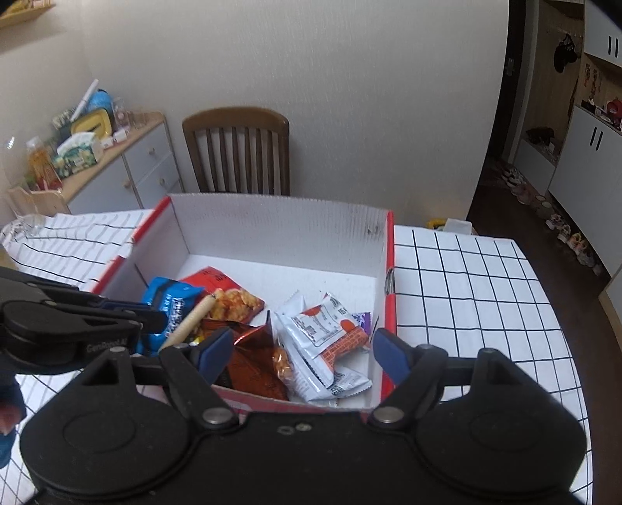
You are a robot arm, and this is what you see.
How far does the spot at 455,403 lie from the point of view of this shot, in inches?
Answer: Around 2.2 inches
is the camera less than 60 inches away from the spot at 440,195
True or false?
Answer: True
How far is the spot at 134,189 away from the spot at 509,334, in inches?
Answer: Around 41.7 inches
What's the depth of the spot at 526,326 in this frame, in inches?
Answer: Around 11.8 inches
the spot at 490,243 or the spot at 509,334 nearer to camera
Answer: The spot at 509,334
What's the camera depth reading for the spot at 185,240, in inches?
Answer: Around 15.5 inches
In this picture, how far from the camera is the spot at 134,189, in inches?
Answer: Around 33.0 inches
